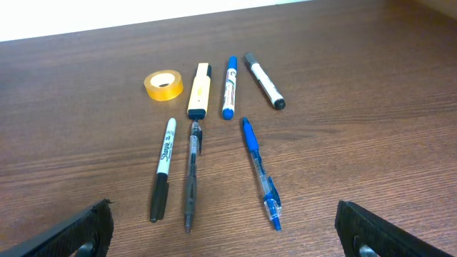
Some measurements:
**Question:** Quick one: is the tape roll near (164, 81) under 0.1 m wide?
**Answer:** Yes

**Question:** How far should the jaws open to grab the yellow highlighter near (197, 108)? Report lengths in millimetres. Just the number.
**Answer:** 25

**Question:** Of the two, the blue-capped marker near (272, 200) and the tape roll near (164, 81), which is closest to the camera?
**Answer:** blue-capped marker

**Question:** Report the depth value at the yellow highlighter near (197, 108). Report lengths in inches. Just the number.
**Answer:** 12.2

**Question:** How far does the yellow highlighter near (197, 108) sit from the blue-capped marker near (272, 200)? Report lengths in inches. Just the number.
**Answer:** 6.1

